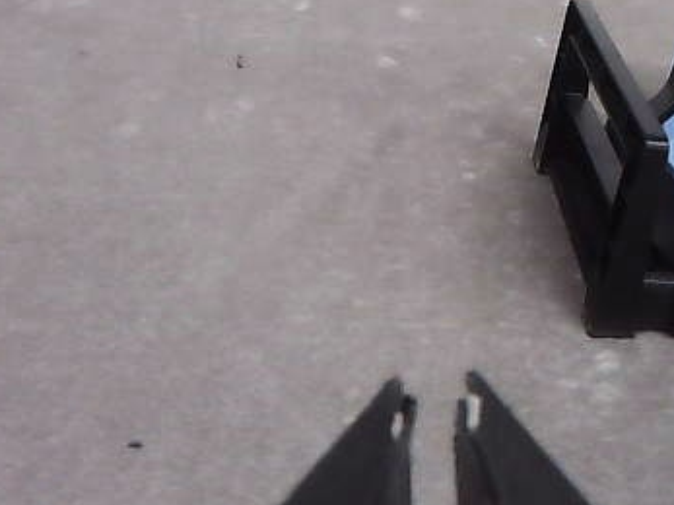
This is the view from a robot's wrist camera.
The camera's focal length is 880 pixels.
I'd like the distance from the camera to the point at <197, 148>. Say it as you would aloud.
Thirty-nine centimetres
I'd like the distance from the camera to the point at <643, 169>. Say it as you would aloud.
Twenty-seven centimetres
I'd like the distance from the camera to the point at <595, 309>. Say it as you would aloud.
Thirty centimetres
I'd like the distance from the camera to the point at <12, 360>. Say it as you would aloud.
Twenty-eight centimetres
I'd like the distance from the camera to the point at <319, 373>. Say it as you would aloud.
Twenty-nine centimetres
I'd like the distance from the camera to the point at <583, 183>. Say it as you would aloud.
Thirty-four centimetres
